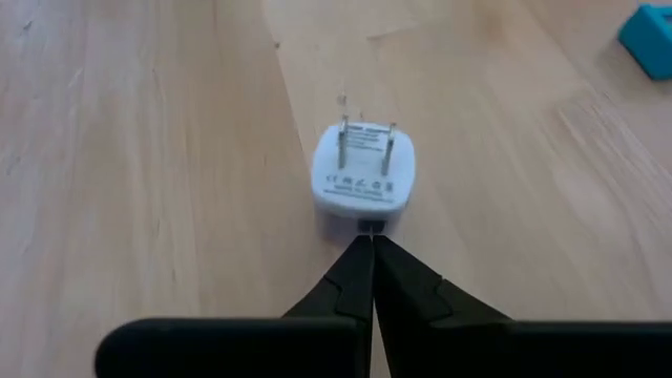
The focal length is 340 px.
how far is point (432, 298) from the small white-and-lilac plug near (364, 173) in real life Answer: Best guess: 5.2 cm.
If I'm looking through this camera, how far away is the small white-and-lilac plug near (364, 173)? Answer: Approximately 11.0 cm.
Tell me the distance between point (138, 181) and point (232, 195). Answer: Close to 4.0 cm.
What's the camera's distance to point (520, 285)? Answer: Close to 11.9 cm.
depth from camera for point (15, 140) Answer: About 14.6 cm from the camera.
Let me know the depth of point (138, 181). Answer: Around 13.7 cm.
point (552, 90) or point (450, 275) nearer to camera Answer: That would be point (450, 275).
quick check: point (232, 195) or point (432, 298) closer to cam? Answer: Point (432, 298) is closest.
